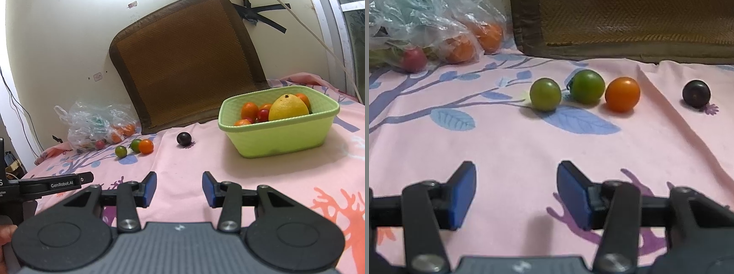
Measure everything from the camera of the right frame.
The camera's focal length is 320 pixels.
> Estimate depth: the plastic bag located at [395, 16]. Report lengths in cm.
About 30.3 cm from the camera.
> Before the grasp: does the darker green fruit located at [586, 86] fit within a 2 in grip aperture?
yep
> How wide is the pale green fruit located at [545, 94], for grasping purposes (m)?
0.026 m, roughly.
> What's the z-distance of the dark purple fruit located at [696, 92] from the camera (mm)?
Maybe 253 mm.
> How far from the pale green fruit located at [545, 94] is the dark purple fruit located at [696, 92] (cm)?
That's roughly 13.8 cm.
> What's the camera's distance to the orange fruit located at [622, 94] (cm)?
Close to 24.6 cm.
